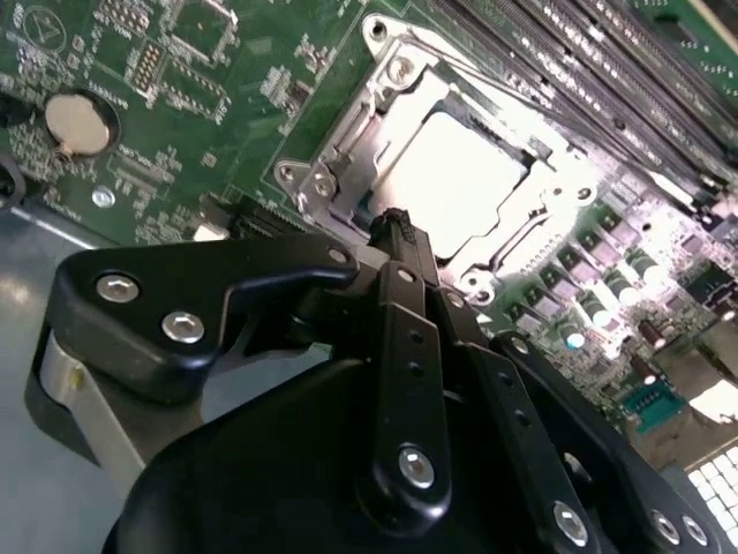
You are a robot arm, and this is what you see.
Operator: depth from camera for the surface at (198, 471)
(Unit: millimeters) No need to be exact. Spell it out.
Robot: fifty-eight millimetres
Operator: Given 300 millimetres, is the surface at (389, 42) nearer the camera than that? True or false?
Robot: true
Operator: What's the camera depth reading for the surface at (314, 60), in millimeters? No need to be exact. Spell it out.
Robot: one hundred forty-seven millimetres
Operator: I want the one farther from the camera, the surface at (611, 97) or the surface at (171, 269).
Robot: the surface at (611, 97)
Operator: distance from camera to the surface at (331, 72), in millimeters? No need to be exact. Spell it out.
Robot: one hundred forty-nine millimetres
Operator: Give me the depth of the surface at (600, 124). (Unit: millimeters) No need to be exact. Spell it out.
Robot: one hundred fifty-six millimetres
Operator: What's the straight distance from the surface at (611, 97) over to the surface at (331, 72), in millimeters? No need to be exact. Spell it out.
Robot: ninety-four millimetres
